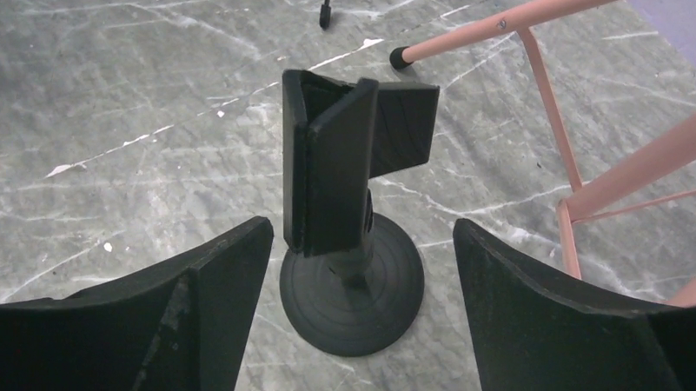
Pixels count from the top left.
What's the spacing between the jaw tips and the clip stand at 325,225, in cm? 7.6 centimeters
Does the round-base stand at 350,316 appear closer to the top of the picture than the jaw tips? no
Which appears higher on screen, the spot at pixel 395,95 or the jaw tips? the spot at pixel 395,95
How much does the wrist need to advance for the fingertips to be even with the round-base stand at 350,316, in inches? 0.7 inches
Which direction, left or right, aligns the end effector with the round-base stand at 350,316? left
